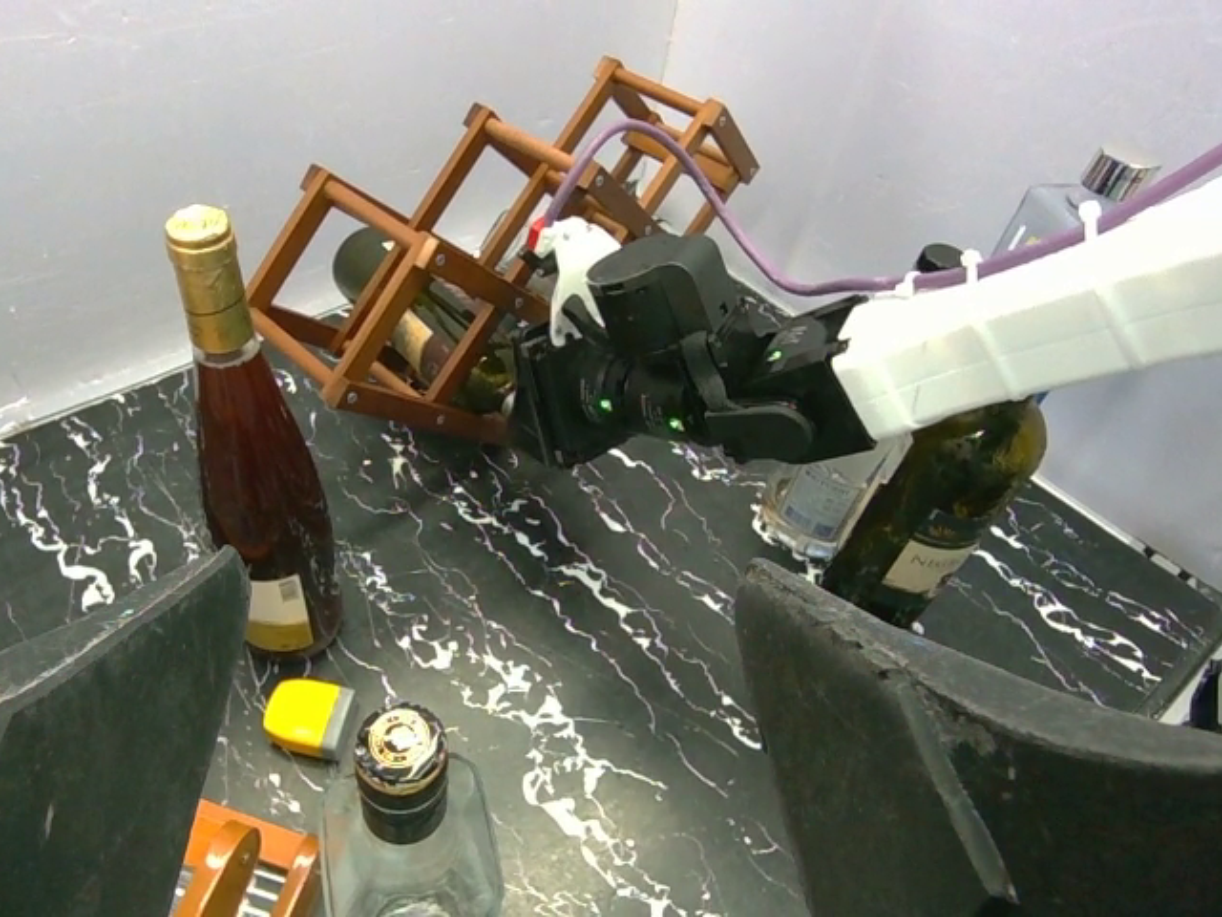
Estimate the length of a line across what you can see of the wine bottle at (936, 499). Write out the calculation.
True span ≈ 6.6 cm
Endpoints: (898, 470), (982, 535)
Span in the image = sqrt((982 - 898)^2 + (535 - 470)^2) = 106 px
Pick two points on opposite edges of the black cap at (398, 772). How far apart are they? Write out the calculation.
True span ≈ 2.6 cm
Endpoints: (355, 770), (443, 776)
Span in the image = sqrt((443 - 355)^2 + (776 - 770)^2) = 88 px
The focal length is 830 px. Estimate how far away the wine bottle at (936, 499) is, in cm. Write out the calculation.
Distance = focal length * true span / span in the image = 830 * 6.6 / 106 = 51.7 cm
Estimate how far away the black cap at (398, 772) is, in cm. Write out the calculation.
Distance = focal length * true span / span in the image = 830 * 2.6 / 88 = 24.5 cm
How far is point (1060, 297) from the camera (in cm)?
33.3
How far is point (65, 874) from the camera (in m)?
0.09
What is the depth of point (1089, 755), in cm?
6.1
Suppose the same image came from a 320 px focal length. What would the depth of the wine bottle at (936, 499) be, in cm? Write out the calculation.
Distance = focal length * true span / span in the image = 320 * 6.6 / 106 = 19.9 cm
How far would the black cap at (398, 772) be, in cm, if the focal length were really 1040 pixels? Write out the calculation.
Distance = focal length * true span / span in the image = 1040 * 2.6 / 88 = 30.7 cm
